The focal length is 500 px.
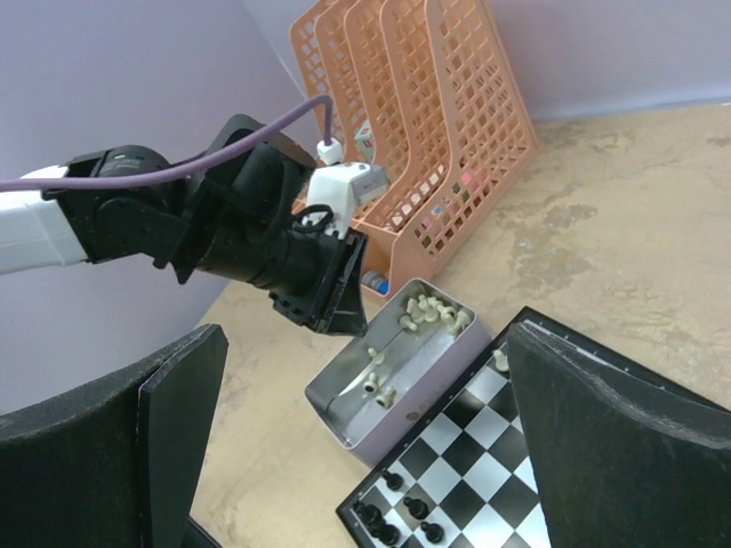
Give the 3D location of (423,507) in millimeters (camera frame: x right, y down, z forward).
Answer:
(50, 204, 428)

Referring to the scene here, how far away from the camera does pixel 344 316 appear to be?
1.563 feet

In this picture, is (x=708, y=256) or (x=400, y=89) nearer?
(x=708, y=256)

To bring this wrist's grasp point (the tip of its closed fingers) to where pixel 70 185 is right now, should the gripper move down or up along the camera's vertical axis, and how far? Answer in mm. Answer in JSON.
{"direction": "up", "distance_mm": 74}

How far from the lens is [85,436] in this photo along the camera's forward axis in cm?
7.6

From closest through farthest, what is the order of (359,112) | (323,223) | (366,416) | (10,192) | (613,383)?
(613,383)
(10,192)
(323,223)
(366,416)
(359,112)

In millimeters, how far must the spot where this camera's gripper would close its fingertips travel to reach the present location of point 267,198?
234

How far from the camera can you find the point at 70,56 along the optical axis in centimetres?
73.5

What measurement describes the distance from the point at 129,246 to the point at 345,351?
0.288 meters

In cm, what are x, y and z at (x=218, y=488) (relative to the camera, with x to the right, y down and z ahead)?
(-17.9, 26.0, 59.7)

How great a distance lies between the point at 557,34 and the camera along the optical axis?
2.155ft

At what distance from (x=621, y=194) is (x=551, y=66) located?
0.241 meters

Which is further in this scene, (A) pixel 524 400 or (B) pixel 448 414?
(B) pixel 448 414

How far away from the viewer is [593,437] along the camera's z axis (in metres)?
0.092

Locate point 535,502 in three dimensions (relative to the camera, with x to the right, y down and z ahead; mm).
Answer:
(135, 182, 388)

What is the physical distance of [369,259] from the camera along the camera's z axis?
0.672 meters

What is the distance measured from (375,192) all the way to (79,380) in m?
0.621

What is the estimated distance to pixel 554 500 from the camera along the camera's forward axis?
0.111 meters

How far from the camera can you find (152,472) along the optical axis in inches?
3.88

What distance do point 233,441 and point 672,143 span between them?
65.3cm

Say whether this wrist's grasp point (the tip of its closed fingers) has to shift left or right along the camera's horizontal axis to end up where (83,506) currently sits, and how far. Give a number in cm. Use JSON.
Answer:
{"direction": "left", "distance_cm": 4.3}

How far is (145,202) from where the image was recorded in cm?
33.0

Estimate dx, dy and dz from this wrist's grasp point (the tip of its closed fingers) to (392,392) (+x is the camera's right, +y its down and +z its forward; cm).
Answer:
(3.0, 11.4, 40.0)

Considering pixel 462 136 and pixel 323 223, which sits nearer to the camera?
pixel 323 223

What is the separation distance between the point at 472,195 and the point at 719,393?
35.9 centimetres

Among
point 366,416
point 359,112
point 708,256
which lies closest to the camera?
point 708,256

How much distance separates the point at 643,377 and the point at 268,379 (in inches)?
18.08
